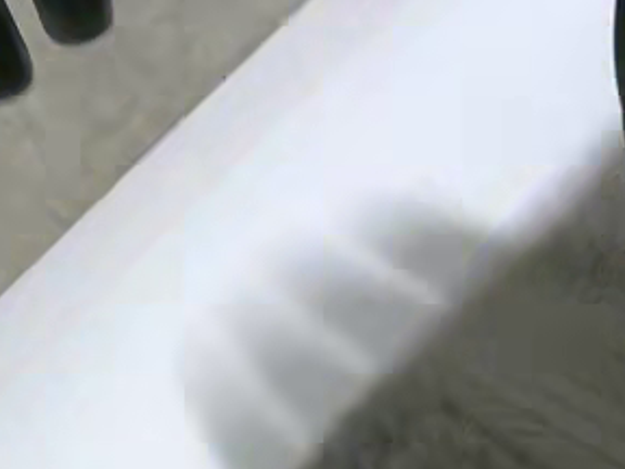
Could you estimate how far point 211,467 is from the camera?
22.5cm

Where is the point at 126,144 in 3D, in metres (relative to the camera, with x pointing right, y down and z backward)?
(-0.119, -0.058, -0.555)

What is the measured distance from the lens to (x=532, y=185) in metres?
0.223

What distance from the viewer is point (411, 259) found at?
23.6 centimetres

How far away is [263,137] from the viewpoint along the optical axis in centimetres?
41.0

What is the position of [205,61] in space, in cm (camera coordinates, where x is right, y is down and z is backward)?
(-6.9, -11.1, -55.9)

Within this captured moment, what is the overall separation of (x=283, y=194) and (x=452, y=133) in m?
0.084

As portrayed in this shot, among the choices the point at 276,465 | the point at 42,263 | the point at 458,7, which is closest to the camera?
the point at 276,465

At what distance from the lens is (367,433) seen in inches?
7.57

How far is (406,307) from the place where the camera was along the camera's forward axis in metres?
0.219

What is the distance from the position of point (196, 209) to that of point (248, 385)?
168 millimetres

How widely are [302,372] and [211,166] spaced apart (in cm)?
22.4

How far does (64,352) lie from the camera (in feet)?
1.230

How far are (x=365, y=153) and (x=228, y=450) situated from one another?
13.0cm

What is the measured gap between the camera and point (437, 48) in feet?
1.119

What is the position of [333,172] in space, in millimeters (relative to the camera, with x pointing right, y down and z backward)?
(8, -23, -319)

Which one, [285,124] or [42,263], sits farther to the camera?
[42,263]

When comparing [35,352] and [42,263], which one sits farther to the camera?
[42,263]

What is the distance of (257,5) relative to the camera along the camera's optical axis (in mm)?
562

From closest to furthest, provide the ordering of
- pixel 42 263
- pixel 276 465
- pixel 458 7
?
pixel 276 465, pixel 458 7, pixel 42 263

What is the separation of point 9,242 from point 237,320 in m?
0.313

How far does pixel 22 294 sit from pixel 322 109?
23.2 cm
